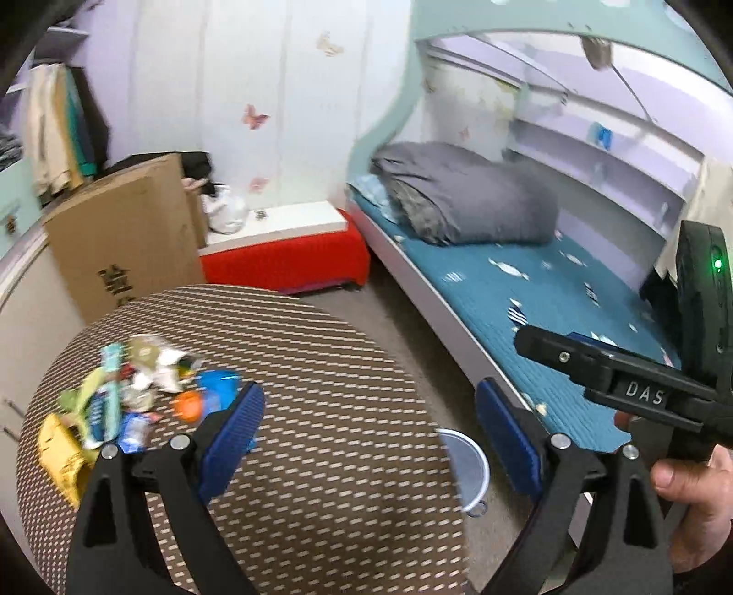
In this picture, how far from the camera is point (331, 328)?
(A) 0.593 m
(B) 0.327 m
B
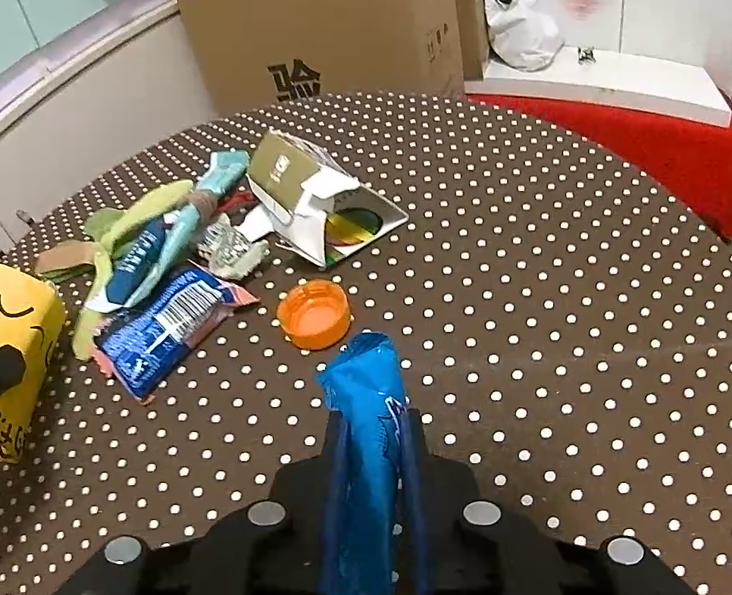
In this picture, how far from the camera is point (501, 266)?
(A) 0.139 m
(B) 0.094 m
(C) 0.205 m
C
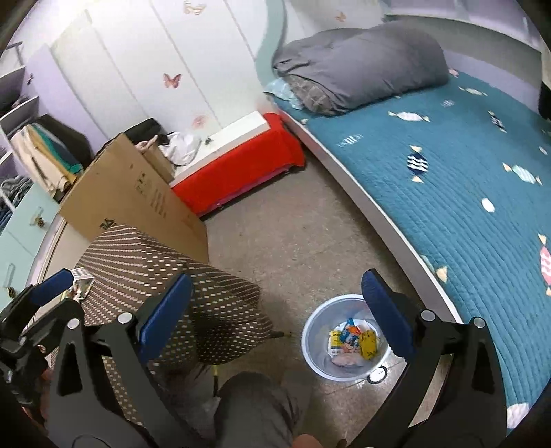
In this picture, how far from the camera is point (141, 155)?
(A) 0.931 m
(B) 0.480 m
A
